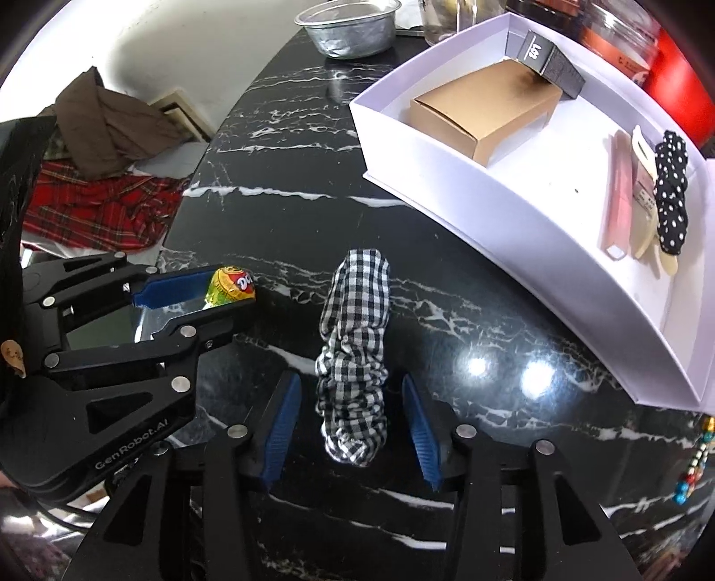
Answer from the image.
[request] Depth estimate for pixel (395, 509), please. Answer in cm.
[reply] ~11.4 cm.
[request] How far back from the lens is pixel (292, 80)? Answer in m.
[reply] ~0.193 m.
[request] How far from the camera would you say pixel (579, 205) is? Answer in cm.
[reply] ~11.7 cm.
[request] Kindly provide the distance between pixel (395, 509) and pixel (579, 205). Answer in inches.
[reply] ~8.0 in.
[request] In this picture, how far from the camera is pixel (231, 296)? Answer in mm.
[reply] ~130 mm.
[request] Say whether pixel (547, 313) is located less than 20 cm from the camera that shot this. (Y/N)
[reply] Y.
